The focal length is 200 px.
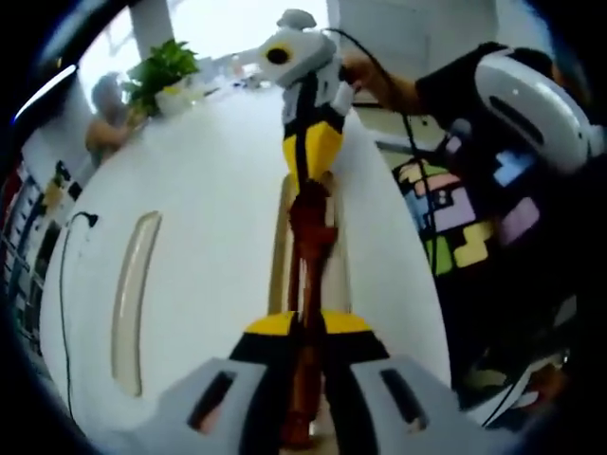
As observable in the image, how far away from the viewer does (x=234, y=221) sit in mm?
193

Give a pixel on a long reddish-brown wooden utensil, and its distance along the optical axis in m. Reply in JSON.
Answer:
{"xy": [309, 284], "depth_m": 0.136}

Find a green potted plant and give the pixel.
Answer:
[161,71]

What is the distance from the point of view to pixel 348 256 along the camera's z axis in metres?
0.156

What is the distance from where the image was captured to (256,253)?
0.167m

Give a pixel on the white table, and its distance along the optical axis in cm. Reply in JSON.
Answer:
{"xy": [209, 190], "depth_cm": 23.0}

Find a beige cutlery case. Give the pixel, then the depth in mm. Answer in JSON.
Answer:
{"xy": [282, 237], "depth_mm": 170}

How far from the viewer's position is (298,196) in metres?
0.170

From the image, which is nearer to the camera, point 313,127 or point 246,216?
point 313,127

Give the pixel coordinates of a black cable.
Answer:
[63, 284]

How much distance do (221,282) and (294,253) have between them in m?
0.069

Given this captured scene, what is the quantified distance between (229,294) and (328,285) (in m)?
0.080

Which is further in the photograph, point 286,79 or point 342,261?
point 286,79

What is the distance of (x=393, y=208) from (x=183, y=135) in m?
0.493

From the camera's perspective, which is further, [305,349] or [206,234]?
[206,234]

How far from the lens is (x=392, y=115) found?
183.1cm

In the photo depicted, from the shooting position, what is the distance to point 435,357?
97 millimetres

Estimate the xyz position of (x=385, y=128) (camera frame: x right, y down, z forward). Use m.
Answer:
(0.734, -0.926, 1.647)

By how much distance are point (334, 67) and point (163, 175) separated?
1.063 feet

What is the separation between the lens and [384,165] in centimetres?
21.9

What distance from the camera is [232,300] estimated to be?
0.469 feet

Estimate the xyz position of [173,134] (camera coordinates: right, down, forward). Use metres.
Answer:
(-0.384, -0.256, 0.419)
